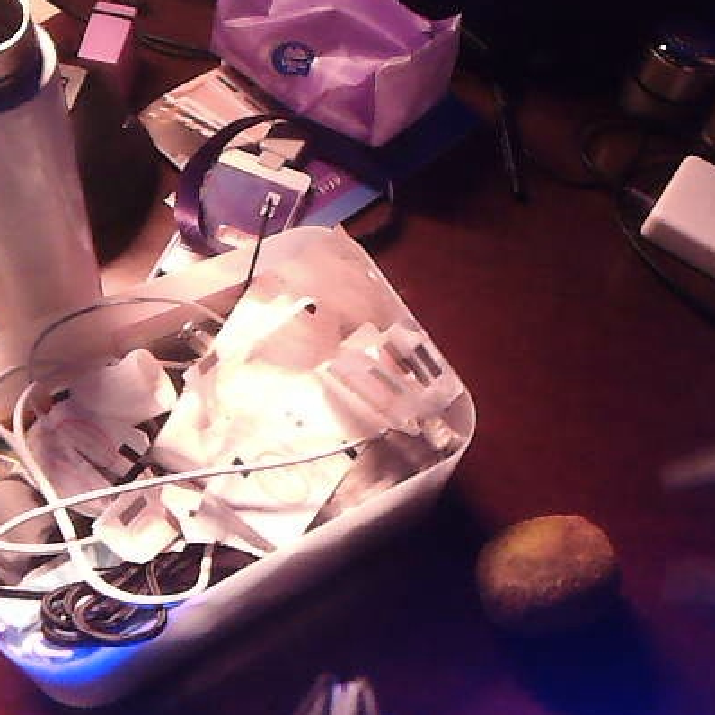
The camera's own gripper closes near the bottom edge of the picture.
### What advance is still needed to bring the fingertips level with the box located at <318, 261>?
Around 32.0 centimetres to go.

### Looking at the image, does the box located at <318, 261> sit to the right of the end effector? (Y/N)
N.

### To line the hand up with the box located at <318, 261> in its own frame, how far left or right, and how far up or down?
The gripper should go 4.6 centimetres to the left and 7.3 centimetres down.

